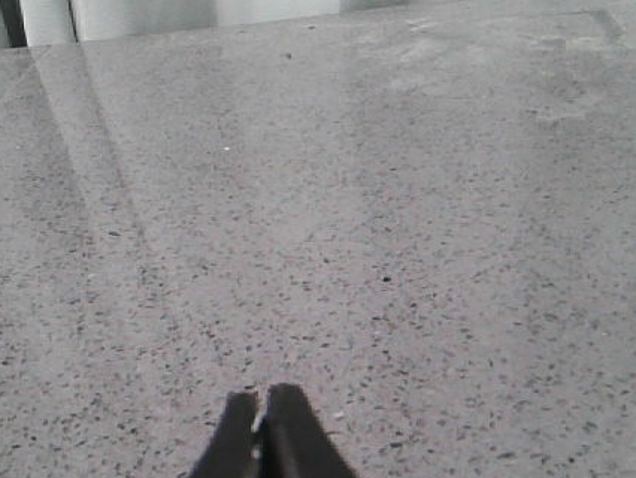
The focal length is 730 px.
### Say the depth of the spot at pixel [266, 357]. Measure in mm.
248 mm.

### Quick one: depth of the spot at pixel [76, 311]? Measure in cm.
28.2 cm.

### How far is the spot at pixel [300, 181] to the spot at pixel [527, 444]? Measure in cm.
19.0 cm.

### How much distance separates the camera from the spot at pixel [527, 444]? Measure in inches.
8.2 in.

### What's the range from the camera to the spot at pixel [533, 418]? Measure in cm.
21.5 cm.

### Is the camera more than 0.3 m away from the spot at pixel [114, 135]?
Yes.

